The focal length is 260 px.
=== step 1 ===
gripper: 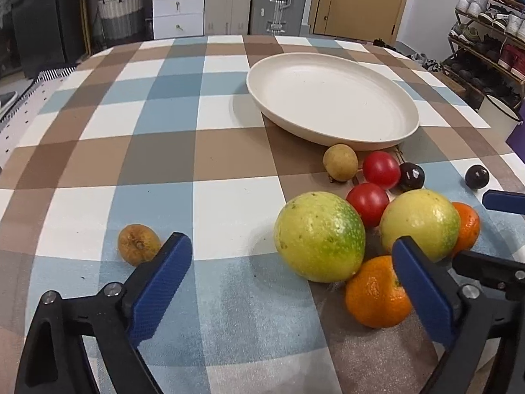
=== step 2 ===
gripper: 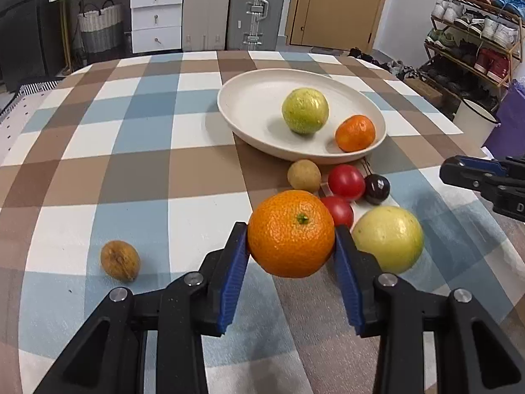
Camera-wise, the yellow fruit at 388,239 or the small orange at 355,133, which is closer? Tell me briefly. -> Closer: the yellow fruit
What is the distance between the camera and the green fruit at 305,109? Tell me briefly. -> Around 11.5 in.
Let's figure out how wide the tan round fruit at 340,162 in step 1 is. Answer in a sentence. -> I'd say 1.3 in.
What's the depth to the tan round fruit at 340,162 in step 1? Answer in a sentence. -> I'd say 8.8 in.
